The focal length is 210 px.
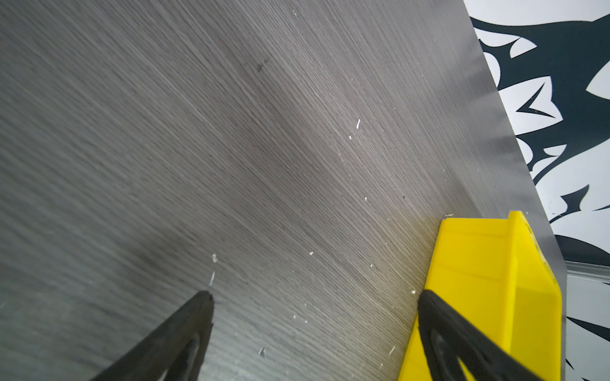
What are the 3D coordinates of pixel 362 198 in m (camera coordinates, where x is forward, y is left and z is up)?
(0.196, -0.052, -0.010)

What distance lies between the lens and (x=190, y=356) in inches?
3.21

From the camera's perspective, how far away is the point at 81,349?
0.303 ft

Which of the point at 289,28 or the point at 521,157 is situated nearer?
the point at 289,28

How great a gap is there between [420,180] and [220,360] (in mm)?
246

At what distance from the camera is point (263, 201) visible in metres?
0.144

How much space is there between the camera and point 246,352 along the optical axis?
12.9 centimetres

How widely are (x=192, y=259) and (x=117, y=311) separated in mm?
36

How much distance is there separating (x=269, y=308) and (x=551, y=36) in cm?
60.8

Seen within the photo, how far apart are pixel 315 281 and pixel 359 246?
52 millimetres

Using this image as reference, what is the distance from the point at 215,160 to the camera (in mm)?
130

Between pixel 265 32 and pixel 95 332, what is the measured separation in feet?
0.625

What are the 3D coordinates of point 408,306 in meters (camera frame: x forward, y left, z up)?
(0.218, -0.106, -0.114)

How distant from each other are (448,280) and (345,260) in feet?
0.405

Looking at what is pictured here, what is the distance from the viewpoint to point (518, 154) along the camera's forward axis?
0.492 metres

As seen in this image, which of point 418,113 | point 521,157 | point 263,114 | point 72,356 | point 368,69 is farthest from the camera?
point 521,157

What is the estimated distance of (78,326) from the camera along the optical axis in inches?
3.65

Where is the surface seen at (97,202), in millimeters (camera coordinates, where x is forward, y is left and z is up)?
(100, 98, -7)

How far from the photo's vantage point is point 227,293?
0.126m

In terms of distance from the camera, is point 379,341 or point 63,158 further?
point 379,341

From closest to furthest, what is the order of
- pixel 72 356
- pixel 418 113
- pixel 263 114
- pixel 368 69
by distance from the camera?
pixel 72 356
pixel 263 114
pixel 368 69
pixel 418 113

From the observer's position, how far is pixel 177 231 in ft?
0.379
